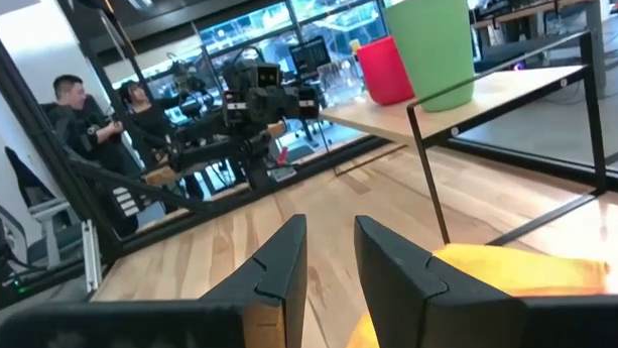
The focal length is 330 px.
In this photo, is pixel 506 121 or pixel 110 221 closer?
pixel 110 221

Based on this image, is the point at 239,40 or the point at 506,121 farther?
the point at 239,40

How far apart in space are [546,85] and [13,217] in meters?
3.746

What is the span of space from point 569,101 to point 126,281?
3.584m

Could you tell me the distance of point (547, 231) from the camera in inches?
13.72

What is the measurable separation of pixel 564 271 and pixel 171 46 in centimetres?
453.9

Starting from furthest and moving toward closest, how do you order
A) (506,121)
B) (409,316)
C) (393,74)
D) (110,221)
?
(506,121)
(110,221)
(393,74)
(409,316)

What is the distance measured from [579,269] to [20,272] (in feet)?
3.276

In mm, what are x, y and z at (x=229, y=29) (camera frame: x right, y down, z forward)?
(-995, -1802, 4085)

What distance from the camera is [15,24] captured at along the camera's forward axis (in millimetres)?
3187

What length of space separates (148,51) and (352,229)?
4.375m

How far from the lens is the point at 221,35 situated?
13.417ft

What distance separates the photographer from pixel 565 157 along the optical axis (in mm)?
443

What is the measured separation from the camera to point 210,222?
0.736 meters

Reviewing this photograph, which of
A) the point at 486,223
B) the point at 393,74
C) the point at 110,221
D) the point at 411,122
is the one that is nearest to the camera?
the point at 411,122

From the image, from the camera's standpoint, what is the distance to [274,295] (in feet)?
0.193

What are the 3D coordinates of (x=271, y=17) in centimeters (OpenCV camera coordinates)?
(-46.9, -196.6, 411.6)

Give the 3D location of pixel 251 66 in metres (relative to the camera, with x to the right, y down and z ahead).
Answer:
(-0.103, -0.193, 0.587)

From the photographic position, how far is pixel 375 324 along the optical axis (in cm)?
8.8

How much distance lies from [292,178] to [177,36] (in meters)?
4.000

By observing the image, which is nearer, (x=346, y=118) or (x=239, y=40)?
(x=346, y=118)

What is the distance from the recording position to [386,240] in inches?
3.39

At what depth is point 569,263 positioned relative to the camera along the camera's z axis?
29.2 cm
